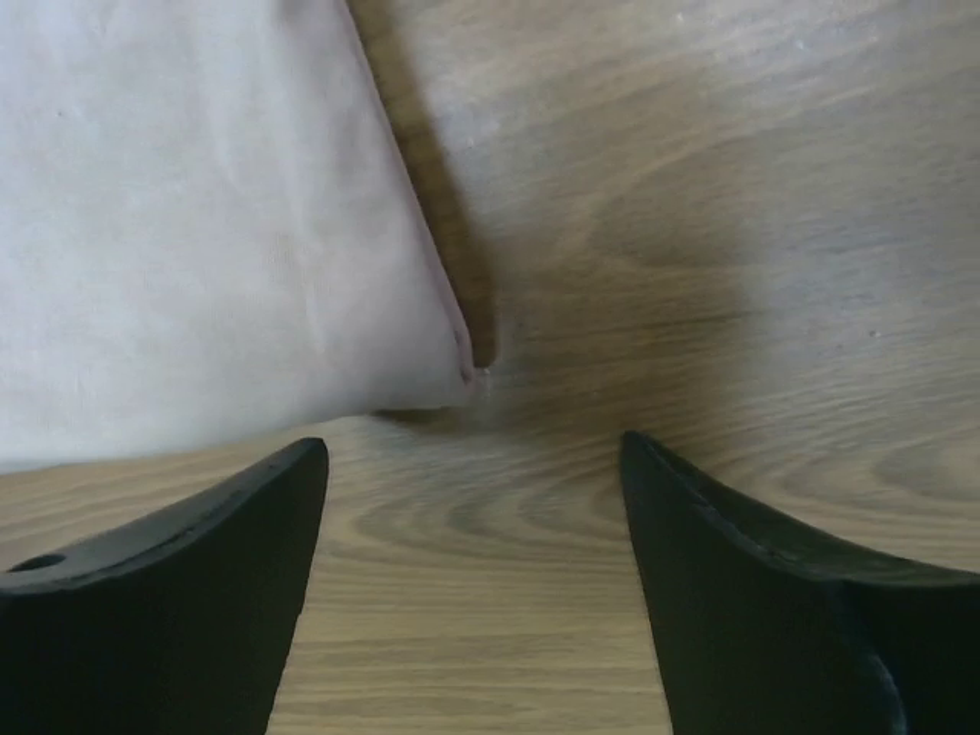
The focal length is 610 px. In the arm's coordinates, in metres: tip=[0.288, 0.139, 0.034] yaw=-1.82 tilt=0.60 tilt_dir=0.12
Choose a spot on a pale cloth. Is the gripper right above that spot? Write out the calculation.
Pale cloth: pixel (222, 274)
Going straight down, the gripper lands at: (480, 435)
Gap right in the image: about -0.062 m
Gap up in the image: about 0.042 m
Image right, in the arm's axes = (cos(yaw), sin(yaw)) = (cos(-1.82), sin(-1.82)) = (-0.247, -0.969)
Image up, in the arm's axes = (-sin(yaw), cos(yaw)) = (0.969, -0.247)
Move = gap right * image right + gap up * image up = -0.062 * (-0.247, -0.969) + 0.042 * (0.969, -0.247) = (0.056, 0.050) m
New position = tip + move = (0.288, 0.139) + (0.056, 0.050) = (0.344, 0.189) m
Distance to move = sqrt(0.056^2 + 0.050^2) = 0.075 m
Lined up (within 0.02 m)? 0.075 >= 0.02, so no
